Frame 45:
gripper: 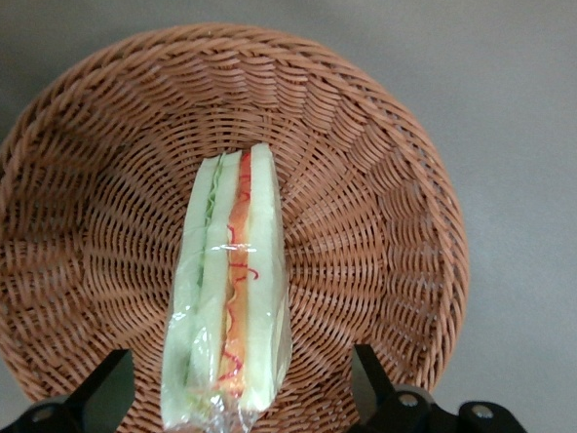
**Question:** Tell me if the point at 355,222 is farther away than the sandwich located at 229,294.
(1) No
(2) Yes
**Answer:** 2

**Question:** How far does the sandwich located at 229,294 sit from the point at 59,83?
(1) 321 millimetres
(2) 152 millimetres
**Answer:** 2

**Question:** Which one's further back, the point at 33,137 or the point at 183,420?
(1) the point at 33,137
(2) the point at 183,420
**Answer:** 1

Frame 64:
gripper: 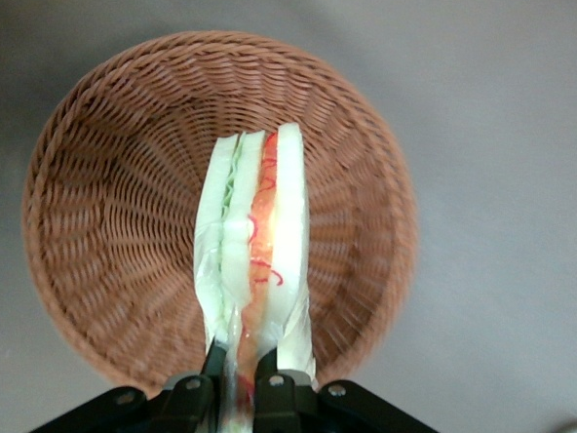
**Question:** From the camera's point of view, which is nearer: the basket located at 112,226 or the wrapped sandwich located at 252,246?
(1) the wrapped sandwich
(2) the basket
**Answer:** 1

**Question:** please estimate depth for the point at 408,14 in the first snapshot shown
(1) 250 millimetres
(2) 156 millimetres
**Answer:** 1

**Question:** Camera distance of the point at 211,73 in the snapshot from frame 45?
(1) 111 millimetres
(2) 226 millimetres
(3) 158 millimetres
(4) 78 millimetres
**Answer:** 2

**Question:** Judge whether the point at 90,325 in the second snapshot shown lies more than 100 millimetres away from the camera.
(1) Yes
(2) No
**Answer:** 1

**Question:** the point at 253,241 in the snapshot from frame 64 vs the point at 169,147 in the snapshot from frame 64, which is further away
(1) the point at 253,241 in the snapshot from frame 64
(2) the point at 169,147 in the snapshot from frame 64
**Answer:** 2

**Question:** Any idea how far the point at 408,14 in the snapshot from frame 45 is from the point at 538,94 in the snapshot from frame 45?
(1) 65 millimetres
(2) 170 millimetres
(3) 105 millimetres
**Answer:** 3

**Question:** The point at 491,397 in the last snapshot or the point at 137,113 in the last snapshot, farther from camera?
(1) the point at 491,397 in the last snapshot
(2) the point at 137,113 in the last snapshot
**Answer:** 1

